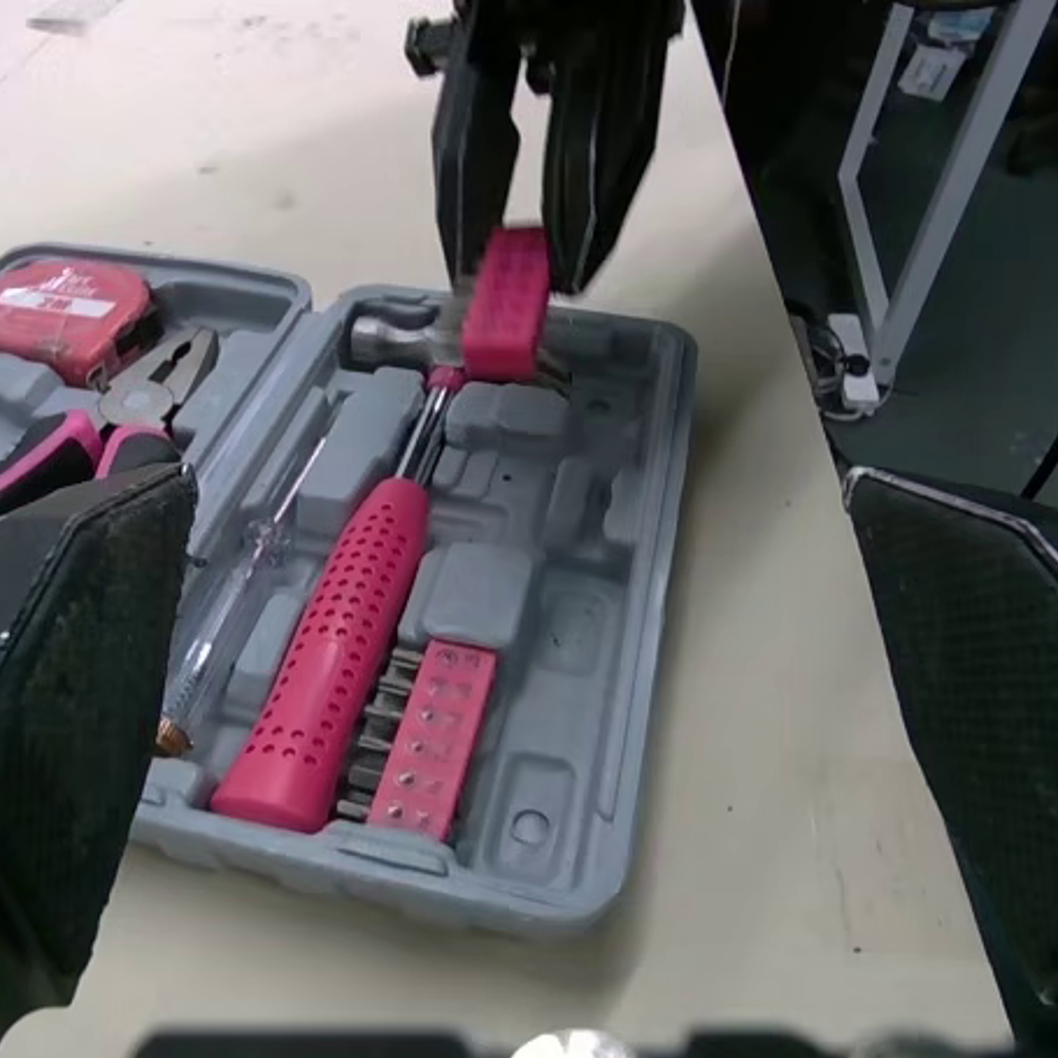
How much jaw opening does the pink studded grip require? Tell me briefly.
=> 22 mm, roughly.
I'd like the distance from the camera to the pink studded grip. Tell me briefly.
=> About 206 mm.
